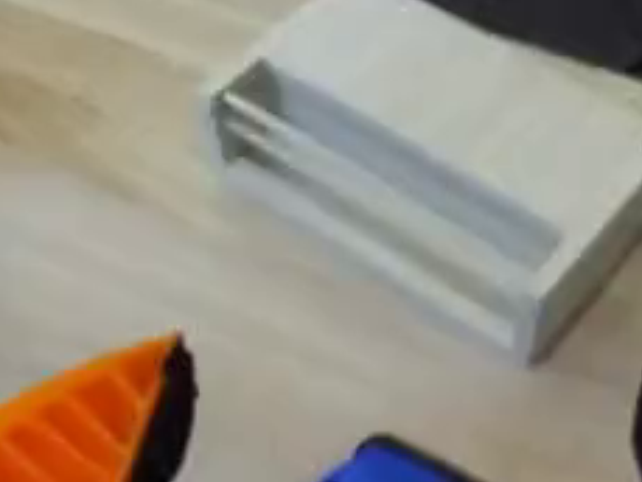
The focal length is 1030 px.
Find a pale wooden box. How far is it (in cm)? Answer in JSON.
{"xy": [399, 127], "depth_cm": 44.3}
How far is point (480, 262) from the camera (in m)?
0.444
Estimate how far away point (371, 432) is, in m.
0.424
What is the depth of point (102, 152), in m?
0.506
